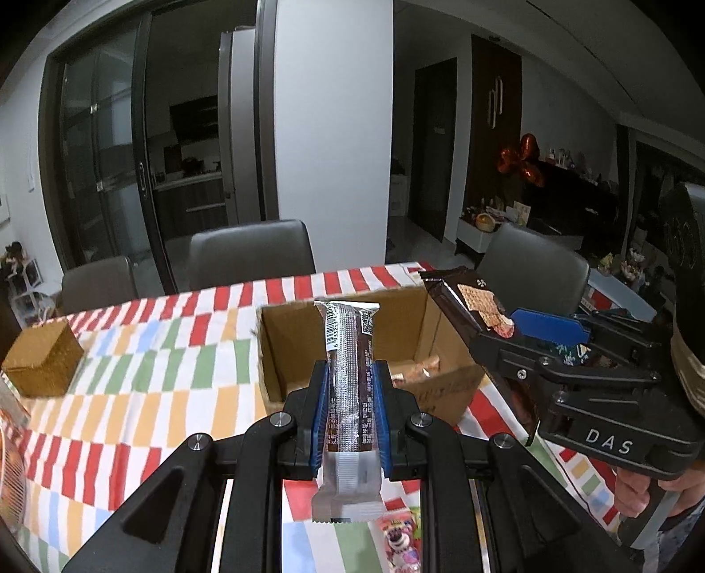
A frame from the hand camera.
From the camera, how far is the snack bar at 350,388 (cm)? Number only.
10.9

From the camera, how far is point 416,391 (cm)? Number only.
23.7

From the camera, how far is point 335,108 (cm)? Number only.
114.5

From the camera, how far is point 457,239 (cm)? Number only.
262.6

